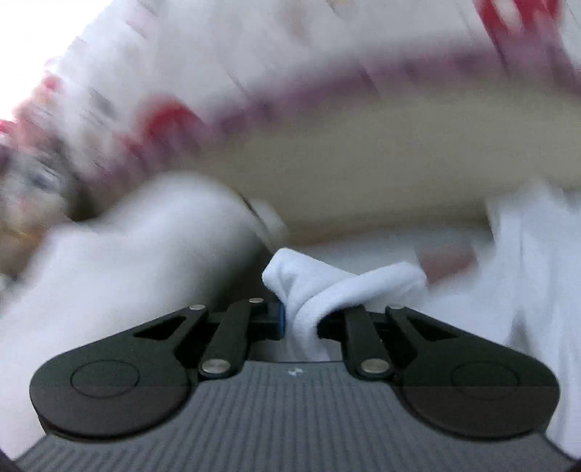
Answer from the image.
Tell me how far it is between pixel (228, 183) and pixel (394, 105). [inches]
11.7 in.
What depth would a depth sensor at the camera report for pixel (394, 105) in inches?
11.9 in.
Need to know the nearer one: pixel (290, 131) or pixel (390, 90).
Pixel (390, 90).
